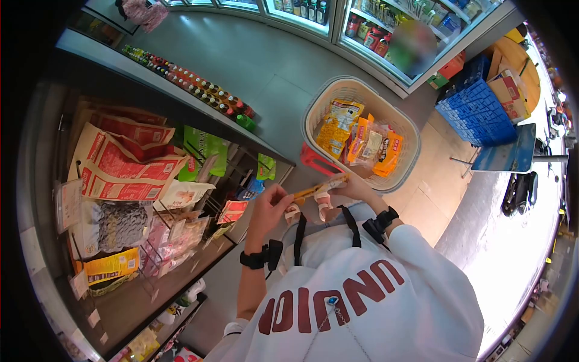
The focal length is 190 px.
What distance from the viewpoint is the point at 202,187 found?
20.49 inches

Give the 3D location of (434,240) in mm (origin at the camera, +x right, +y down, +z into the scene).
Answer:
(1411, 535, 1517)

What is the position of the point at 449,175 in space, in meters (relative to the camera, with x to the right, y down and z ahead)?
(1.490, -0.140, 1.395)

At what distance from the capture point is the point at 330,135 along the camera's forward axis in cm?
67.5

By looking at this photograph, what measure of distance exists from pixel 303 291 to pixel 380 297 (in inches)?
4.01

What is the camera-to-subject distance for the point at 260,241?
359mm

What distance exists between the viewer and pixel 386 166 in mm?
682

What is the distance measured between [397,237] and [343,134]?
1.369 ft

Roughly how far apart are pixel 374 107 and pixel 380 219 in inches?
18.38

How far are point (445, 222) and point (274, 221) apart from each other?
1.959 metres

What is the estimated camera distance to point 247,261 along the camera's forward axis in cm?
34.7

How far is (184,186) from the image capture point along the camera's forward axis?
0.437 m

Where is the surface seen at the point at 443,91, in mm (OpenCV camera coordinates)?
(1292, -874, 1105)

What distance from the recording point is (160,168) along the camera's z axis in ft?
0.769

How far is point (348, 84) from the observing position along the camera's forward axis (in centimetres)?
58.4

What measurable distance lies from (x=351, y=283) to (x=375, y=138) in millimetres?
536

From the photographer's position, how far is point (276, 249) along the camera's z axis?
403mm
